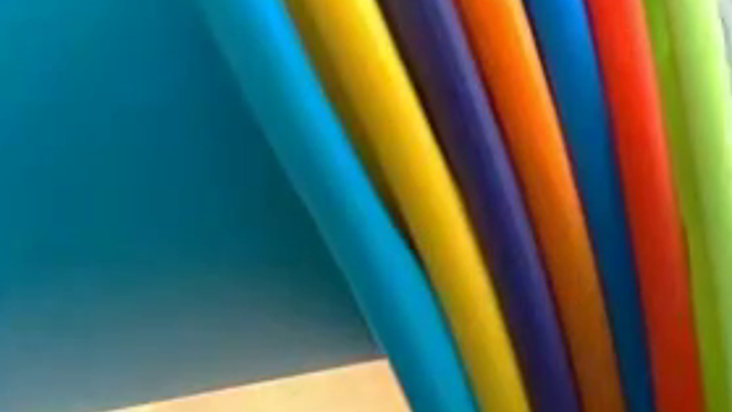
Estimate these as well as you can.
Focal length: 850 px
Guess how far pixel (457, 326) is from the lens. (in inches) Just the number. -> 2.3
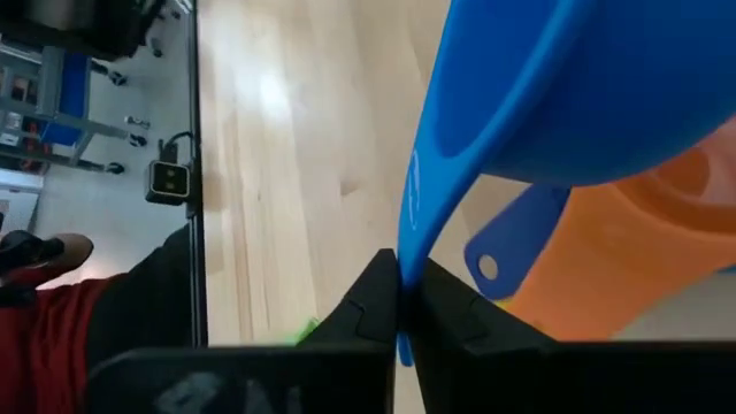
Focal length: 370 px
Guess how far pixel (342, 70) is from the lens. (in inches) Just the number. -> 12.8
